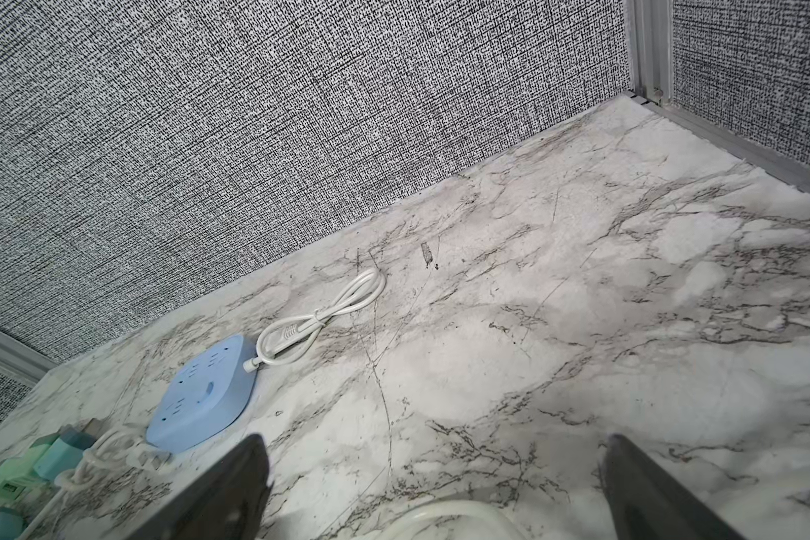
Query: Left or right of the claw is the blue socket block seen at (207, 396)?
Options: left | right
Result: left
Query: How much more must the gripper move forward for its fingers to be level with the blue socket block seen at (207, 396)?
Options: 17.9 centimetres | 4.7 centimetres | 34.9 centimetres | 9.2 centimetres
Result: 17.9 centimetres
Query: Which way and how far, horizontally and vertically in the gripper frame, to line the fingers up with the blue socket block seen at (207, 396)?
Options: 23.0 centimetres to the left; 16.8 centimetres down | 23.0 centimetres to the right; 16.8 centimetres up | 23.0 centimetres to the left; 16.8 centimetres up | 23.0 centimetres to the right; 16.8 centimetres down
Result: 23.0 centimetres to the left; 16.8 centimetres down
